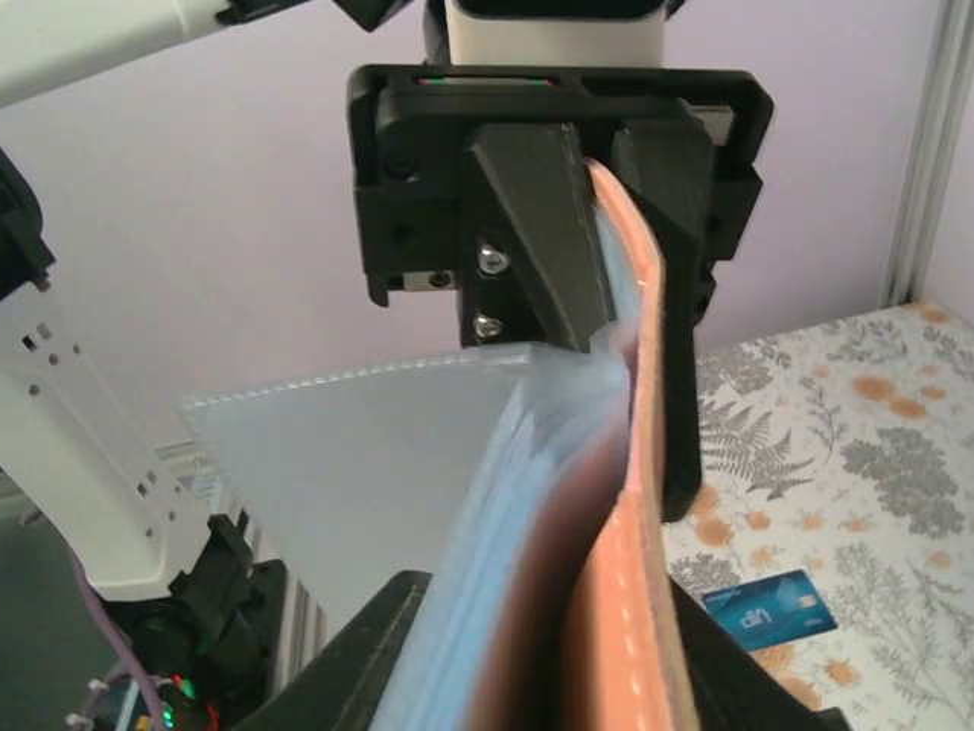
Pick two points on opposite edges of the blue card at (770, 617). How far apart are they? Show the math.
Actual size: about 5.0 cm
Edges: (760, 579), (778, 643)
Size in the image = sqrt((778 - 760)^2 + (643 - 579)^2) = 66 px
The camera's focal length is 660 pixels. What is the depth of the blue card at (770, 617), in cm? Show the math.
Depth = focal length * actual size / size in the image = 660 * 5.0 / 66 = 50.0 cm
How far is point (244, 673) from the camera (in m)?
0.480
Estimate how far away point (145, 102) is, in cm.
54.9
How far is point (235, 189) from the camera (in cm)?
60.2
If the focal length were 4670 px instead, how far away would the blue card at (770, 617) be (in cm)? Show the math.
Depth = focal length * actual size / size in the image = 4670 * 5.0 / 66 = 353.8 cm
